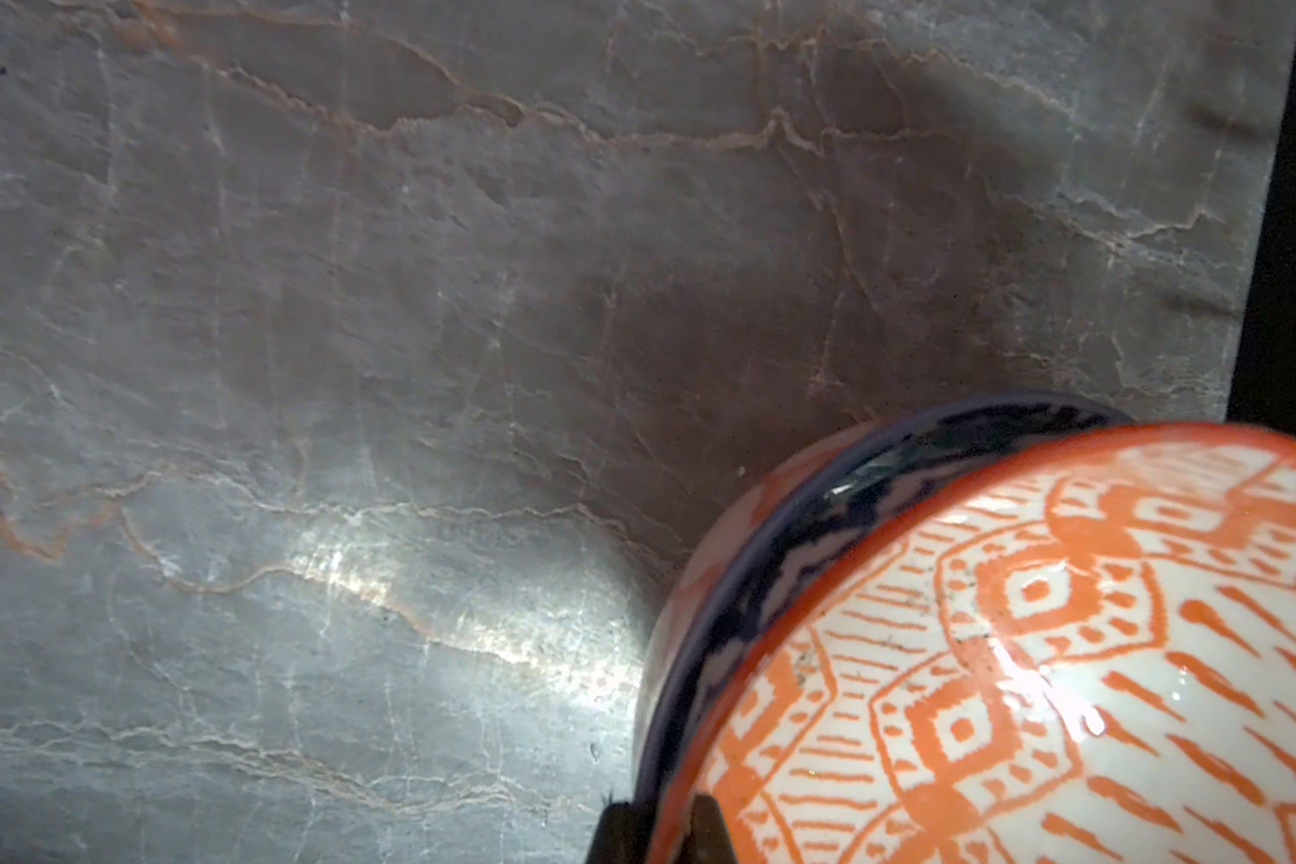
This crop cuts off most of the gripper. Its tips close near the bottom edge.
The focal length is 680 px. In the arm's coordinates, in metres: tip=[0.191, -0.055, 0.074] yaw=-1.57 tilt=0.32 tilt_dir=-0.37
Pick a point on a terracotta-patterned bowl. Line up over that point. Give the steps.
Terracotta-patterned bowl: pixel (1097, 754)
Spot straight below the gripper: (651, 843)
Offset right in the image ~ 0.096 m
Offset up in the image ~ -0.014 m (measured in the arm's xy plane; from this camera angle, the point appears above the landing spot)
Image right, in the arm's axes = (cos(yaw), sin(yaw)) = (cos(-1.57), sin(-1.57)) = (0.001, -1.000)
Image up, in the arm's axes = (-sin(yaw), cos(yaw)) = (1.000, 0.001)
Move = offset right * image right + offset up * image up = 0.096 * (0.001, -1.000) + (-0.014) * (1.000, 0.001) = (-0.014, -0.096) m
Target = tip + move = (0.191, -0.055) + (-0.014, -0.096) = (0.177, -0.151) m
Length of the move = sqrt((-0.014)**2 + (-0.096)**2) = 0.097 m
Lined up before the move (within 0.02 m)? 0.097 >= 0.02, so no
